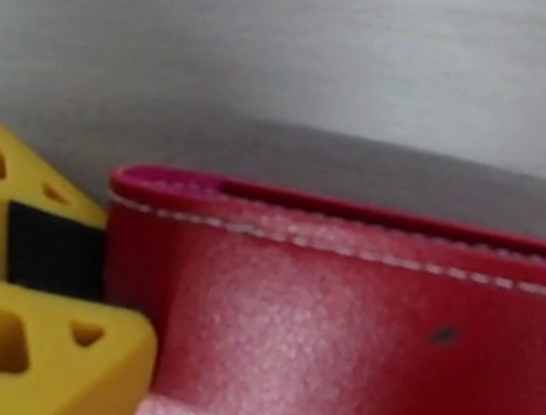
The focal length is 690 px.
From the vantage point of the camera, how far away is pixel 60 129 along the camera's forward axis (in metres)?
0.115

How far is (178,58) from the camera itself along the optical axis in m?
0.104

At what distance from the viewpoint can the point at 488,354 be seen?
3.05 inches

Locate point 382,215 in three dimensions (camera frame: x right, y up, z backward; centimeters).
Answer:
(1.5, -0.1, -9.3)

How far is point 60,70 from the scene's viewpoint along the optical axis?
0.372 feet

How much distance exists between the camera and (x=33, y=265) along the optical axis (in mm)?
102

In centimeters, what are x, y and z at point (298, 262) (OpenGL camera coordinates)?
(0.3, -0.7, -8.5)

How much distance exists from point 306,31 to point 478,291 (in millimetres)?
44

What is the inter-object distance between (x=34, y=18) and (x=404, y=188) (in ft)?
0.236

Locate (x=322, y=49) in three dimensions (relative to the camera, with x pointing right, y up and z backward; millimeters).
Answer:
(7, 23, -95)

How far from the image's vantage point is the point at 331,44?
0.310ft

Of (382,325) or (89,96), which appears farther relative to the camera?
(89,96)

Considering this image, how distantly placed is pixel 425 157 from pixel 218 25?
37 mm

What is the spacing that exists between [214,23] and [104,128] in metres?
0.026

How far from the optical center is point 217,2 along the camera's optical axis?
3.94 inches

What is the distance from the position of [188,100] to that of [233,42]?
0.46 inches

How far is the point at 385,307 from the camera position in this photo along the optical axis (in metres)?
0.081

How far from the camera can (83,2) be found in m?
0.109

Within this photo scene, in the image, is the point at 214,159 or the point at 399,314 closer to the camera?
the point at 399,314

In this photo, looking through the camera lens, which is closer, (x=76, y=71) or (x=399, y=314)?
(x=399, y=314)
